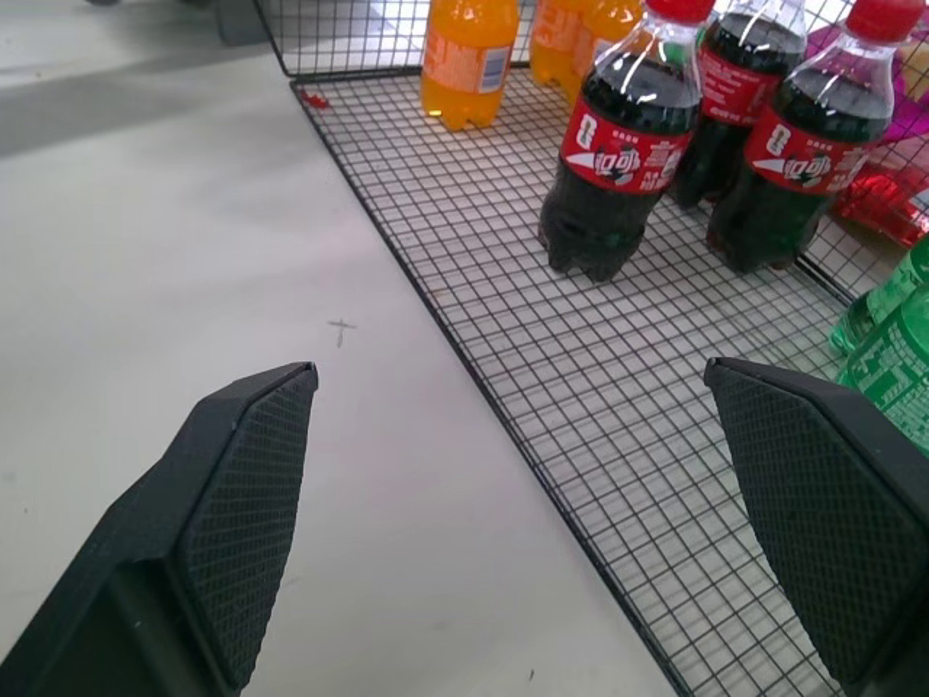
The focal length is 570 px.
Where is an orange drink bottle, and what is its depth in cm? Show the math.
Pixel: (472, 32)
Edges: (424, 58), (509, 68)
Span in the image = √((509 − 424)² + (68 − 58)²) = 86 px
Physical span ≈ 6.0 cm
Distance from the camera = focal length × physical span ÷ span in the image = 570 × 6.0 ÷ 86 = 39.8 cm
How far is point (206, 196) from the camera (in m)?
0.330
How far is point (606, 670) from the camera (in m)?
0.202
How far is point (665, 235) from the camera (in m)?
0.387
